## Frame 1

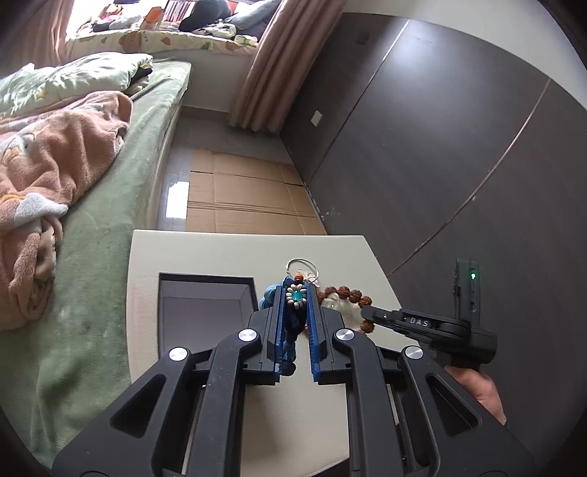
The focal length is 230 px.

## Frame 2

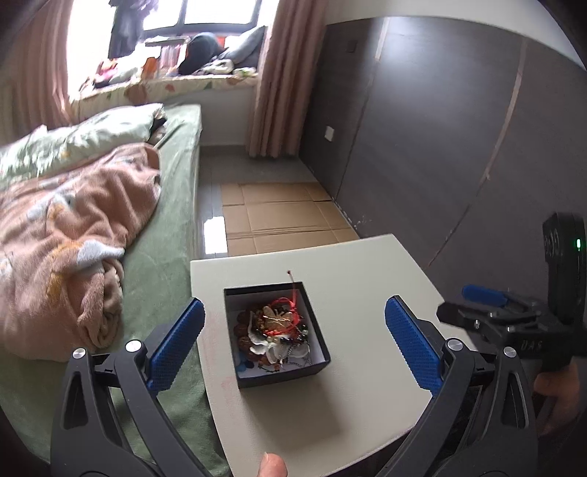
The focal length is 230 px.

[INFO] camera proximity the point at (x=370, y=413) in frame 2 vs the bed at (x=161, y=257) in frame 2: point at (x=370, y=413) in frame 2
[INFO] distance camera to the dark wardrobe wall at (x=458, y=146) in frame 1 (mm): 558
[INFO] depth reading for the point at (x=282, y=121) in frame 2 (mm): 1494
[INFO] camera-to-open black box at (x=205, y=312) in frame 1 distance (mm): 246
